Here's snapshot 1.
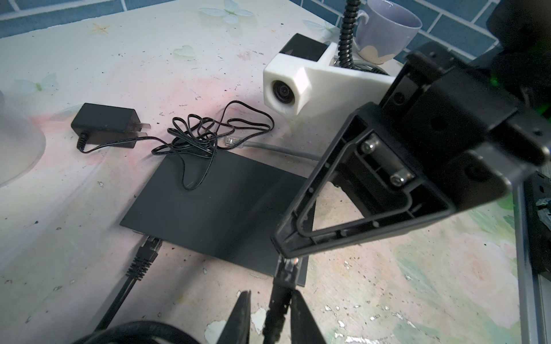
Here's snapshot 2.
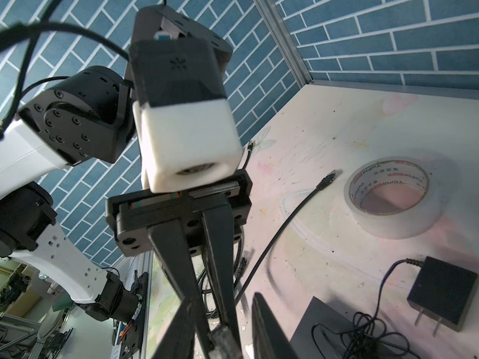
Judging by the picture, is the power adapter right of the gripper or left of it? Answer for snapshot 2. right
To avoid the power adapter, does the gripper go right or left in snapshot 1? right
